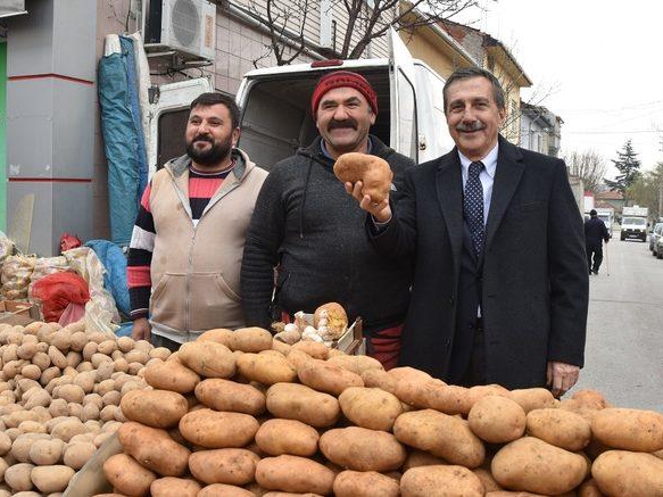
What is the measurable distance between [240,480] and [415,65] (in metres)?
4.32

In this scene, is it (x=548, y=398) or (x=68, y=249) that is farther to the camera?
(x=68, y=249)

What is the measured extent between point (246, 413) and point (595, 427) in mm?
975

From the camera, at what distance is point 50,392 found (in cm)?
323

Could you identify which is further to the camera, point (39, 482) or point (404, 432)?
point (39, 482)

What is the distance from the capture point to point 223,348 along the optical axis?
2045 millimetres

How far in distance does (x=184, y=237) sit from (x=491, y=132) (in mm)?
1737

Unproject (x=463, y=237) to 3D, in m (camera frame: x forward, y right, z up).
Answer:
(2.78, 0.57, 0.05)

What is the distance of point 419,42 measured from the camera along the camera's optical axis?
19.4m

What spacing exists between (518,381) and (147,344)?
1.98 meters

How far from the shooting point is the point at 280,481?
1714mm

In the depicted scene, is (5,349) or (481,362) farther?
(5,349)

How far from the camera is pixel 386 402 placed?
70.4 inches

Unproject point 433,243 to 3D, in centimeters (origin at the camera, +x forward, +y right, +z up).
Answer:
(284, 45, 2)

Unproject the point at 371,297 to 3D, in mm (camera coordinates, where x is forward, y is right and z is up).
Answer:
(3046, 188, -231)

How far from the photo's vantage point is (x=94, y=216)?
779cm

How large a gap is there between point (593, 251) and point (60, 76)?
621 inches

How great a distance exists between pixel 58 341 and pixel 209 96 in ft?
5.17

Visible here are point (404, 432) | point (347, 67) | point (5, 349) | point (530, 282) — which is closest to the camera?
point (404, 432)

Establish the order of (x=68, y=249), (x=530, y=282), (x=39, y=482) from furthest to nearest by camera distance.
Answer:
1. (x=68, y=249)
2. (x=530, y=282)
3. (x=39, y=482)

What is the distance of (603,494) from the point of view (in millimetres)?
1570

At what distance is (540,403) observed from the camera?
1803 millimetres

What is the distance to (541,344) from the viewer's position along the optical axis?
8.99 feet
